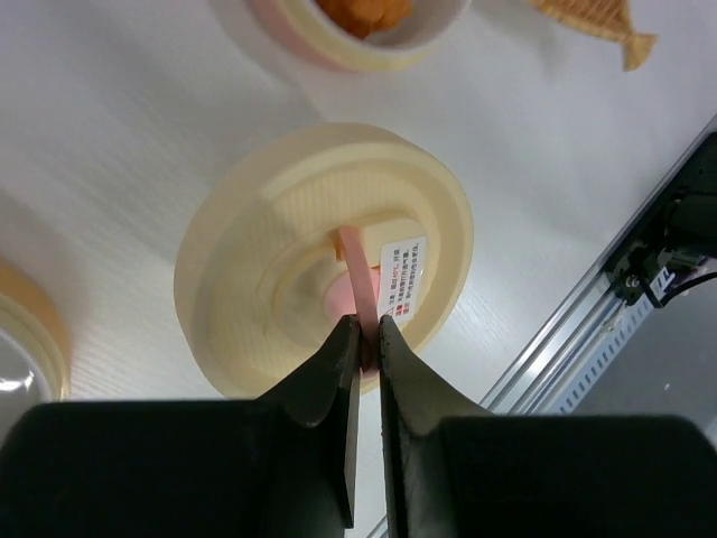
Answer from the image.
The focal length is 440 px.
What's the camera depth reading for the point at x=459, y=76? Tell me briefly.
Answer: The point at x=459, y=76 sits 11.5 inches from the camera.
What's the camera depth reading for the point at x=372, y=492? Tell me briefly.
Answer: The point at x=372, y=492 sits 14.5 inches from the camera.
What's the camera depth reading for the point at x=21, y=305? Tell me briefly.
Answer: The point at x=21, y=305 sits 7.7 inches from the camera.
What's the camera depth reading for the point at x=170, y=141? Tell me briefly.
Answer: The point at x=170, y=141 sits 8.7 inches from the camera.
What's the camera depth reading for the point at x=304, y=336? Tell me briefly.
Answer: The point at x=304, y=336 sits 6.2 inches from the camera.
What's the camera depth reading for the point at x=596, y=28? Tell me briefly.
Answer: The point at x=596, y=28 sits 10.9 inches from the camera.
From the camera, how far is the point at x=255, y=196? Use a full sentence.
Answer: The picture puts the point at x=255, y=196 at a depth of 4.8 inches.
